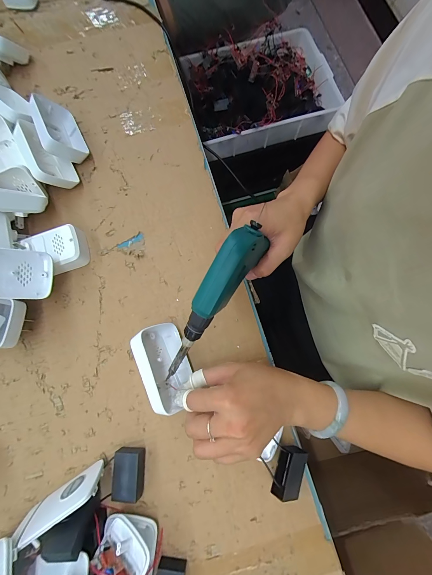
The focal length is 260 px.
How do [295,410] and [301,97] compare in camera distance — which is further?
[301,97]

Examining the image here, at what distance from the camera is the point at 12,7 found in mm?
457

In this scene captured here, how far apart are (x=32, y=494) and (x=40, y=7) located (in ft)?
2.49

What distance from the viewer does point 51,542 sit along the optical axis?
243mm

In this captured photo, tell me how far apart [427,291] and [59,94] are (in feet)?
1.86

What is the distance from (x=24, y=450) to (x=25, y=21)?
2.256ft

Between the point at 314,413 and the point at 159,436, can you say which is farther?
the point at 159,436

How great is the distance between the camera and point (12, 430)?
311mm

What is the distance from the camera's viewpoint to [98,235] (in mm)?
365

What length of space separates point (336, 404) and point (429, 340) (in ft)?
0.38

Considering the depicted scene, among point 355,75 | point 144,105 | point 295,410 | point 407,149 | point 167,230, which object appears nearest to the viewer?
point 407,149

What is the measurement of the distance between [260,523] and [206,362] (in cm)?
18.2

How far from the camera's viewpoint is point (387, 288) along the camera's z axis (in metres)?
0.22

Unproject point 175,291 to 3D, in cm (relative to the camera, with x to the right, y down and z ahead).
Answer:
(-5.5, 0.5, 34.5)

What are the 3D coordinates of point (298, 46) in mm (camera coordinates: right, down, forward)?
(273, -796, 845)

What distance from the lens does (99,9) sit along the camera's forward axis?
453mm

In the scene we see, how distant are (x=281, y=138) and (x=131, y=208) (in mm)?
674

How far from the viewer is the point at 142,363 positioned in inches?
11.07

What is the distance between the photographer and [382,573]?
2.082ft

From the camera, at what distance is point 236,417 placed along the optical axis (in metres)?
0.22

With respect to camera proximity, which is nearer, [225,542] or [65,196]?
[225,542]

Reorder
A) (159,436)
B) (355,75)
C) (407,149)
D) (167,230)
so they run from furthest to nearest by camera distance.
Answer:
1. (355,75)
2. (167,230)
3. (159,436)
4. (407,149)

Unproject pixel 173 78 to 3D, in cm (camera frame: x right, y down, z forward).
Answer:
(-7.1, -35.0, 42.9)
